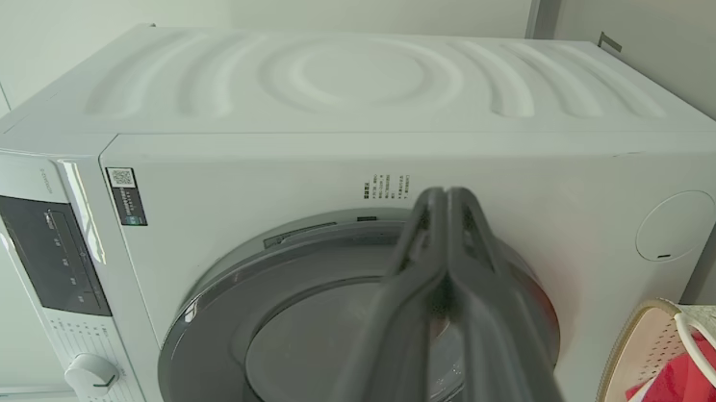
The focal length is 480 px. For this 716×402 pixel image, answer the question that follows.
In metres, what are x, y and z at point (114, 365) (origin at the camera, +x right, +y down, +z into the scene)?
(-0.220, 0.149, 0.480)

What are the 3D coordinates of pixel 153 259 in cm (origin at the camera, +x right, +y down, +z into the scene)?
(-15.9, 4.4, 40.3)

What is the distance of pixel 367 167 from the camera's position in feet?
1.203

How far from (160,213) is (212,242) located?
0.044 metres

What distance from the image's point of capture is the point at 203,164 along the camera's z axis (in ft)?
1.181

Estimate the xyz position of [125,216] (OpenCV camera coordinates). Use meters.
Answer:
(-0.171, 0.010, 0.382)

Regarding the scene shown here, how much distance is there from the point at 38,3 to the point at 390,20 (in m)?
0.557

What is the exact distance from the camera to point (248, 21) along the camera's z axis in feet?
2.669

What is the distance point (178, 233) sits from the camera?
1.279ft

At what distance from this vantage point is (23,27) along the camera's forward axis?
810mm

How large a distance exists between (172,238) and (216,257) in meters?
0.035

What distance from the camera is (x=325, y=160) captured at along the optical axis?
36.3 centimetres

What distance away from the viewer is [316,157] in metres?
0.363

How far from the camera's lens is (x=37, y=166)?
1.186 feet

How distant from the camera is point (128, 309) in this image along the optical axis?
1.430 ft
